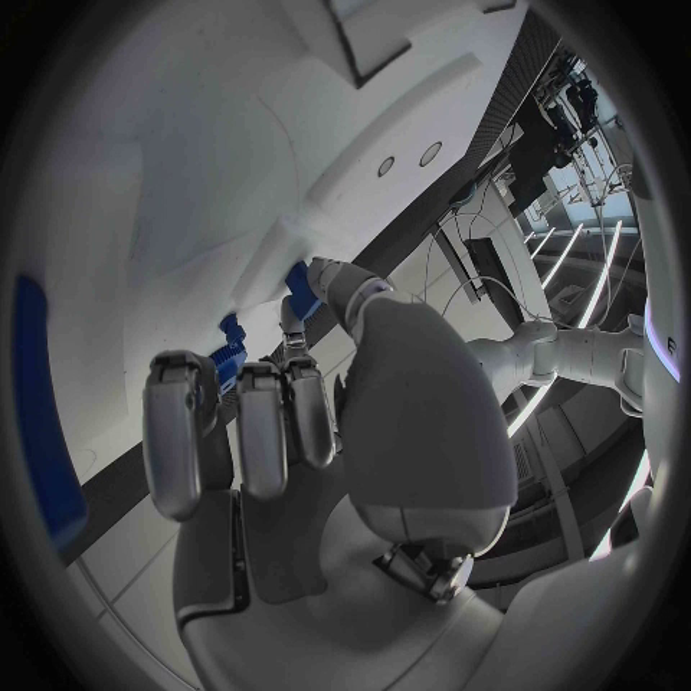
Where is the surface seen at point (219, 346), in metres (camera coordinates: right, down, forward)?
(-0.101, 0.001, 0.146)

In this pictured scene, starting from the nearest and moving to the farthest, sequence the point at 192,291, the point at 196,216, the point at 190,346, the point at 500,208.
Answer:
the point at 196,216
the point at 192,291
the point at 190,346
the point at 500,208

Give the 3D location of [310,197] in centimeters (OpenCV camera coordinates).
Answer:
(-1.5, -5.8, 8.5)

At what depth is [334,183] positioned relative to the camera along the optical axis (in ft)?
0.273

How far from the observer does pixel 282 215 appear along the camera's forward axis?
8.3 cm

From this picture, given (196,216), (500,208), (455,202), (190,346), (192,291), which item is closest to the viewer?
(196,216)

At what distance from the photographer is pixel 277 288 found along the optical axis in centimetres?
14.2

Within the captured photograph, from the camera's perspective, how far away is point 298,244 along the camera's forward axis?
114mm

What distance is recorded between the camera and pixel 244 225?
0.228 feet

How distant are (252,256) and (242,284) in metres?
0.019

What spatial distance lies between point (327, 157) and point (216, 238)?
0.054 metres

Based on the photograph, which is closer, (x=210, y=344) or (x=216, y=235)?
(x=216, y=235)

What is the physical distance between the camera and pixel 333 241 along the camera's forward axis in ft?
0.472

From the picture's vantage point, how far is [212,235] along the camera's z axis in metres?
0.060

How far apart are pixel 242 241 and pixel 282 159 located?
3.5cm

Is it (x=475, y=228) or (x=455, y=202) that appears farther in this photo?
(x=475, y=228)

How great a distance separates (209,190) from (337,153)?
5.6 cm

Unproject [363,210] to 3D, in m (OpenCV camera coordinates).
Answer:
(0.018, -0.081, 0.133)

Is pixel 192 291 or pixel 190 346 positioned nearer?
pixel 192 291

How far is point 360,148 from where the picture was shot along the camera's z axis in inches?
2.90

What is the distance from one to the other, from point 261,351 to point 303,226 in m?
0.206

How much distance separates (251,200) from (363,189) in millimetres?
72

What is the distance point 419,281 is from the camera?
1.326 metres
